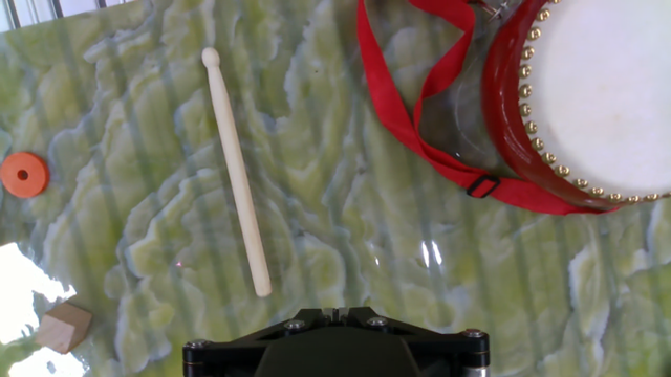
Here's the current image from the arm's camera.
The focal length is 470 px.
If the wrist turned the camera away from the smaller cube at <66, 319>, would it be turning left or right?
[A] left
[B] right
B
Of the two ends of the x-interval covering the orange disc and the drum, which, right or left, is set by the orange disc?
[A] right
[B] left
B
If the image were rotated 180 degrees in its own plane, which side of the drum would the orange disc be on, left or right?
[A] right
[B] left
A
